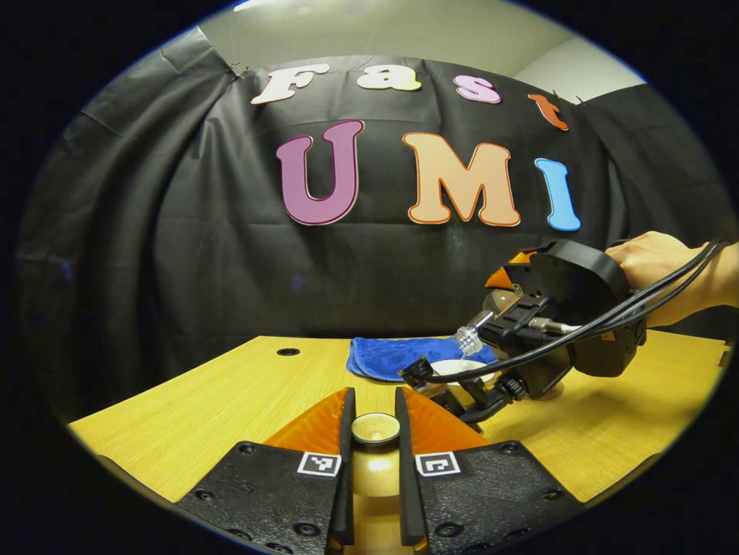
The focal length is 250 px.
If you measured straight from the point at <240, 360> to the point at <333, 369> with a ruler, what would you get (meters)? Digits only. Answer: 0.201
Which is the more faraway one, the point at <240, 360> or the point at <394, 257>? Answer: point at <394, 257>
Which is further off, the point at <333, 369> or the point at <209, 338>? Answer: point at <209, 338>
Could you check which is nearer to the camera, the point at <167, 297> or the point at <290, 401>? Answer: point at <290, 401>
